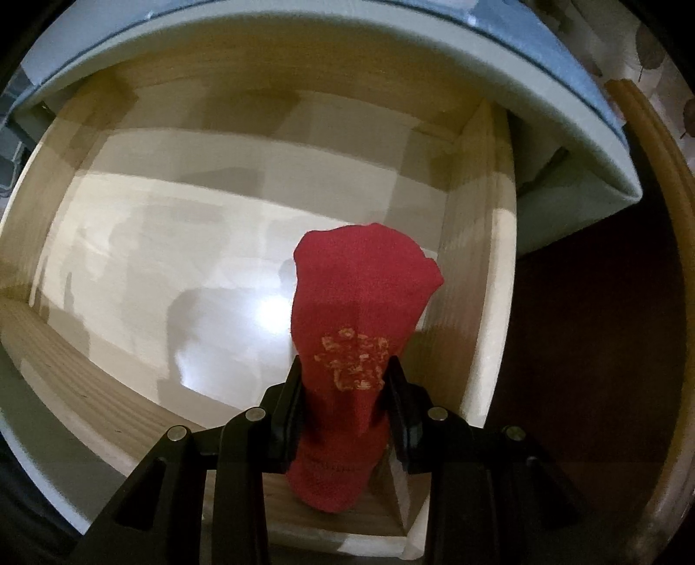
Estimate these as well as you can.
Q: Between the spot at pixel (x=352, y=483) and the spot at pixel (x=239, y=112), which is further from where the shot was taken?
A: The spot at pixel (x=239, y=112)
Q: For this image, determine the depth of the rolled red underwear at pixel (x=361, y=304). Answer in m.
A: About 0.101 meters
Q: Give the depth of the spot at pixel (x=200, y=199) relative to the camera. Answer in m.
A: About 0.171 meters
